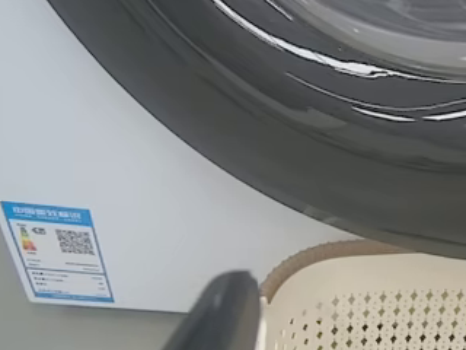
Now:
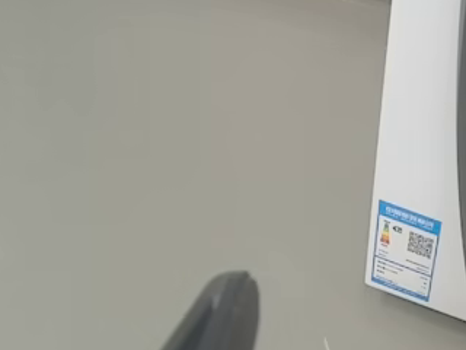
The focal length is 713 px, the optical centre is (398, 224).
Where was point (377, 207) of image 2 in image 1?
[3, 211]
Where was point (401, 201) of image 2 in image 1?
[29, 197]
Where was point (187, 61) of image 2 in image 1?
out of view
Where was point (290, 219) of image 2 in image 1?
out of view
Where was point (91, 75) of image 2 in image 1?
out of view
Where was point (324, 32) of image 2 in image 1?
out of view
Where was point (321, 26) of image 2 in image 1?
out of view
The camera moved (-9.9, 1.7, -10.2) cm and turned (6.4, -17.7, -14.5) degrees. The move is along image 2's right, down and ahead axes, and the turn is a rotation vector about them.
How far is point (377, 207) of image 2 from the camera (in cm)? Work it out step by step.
Match in image 1: (3, 211)
Lens distortion: too large to triangulate
Depth by eye ~ 70.6 cm
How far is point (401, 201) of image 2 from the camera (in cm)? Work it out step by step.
Match in image 1: (29, 197)
Lens distortion: small
Without the rotation = (29, 197) rotated by (-6.4, 17.7, 14.5) degrees = (282, 219)
Disparity in x = 282 - 401 = -119 px
Pixels from centre = 282 - 398 = -116 px
Depth = (focal length * move right - pixels from centre * move ahead) / disparity = (713 * (-9.9) - (-116) * (-10.2)) / (-119) = (-7058.7 - 1183.2) / (-119) = -8241.9 / (-119) = 69.3 cm
